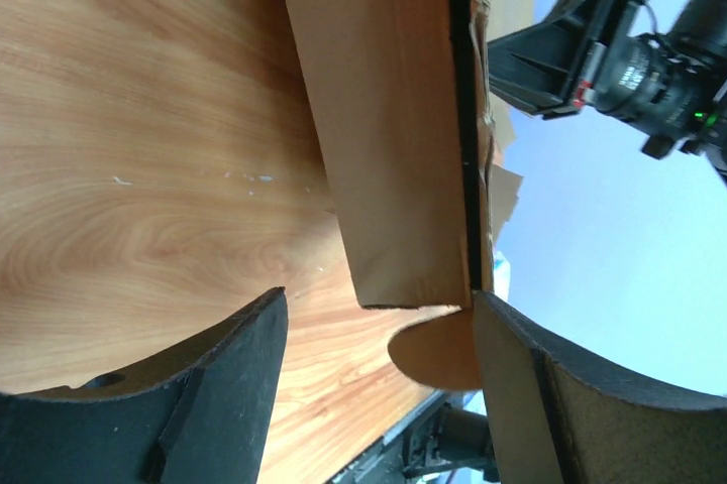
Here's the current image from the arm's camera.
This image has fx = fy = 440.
The remaining forward travel before the fingers are even with the box at 392,52 is 8 centimeters.
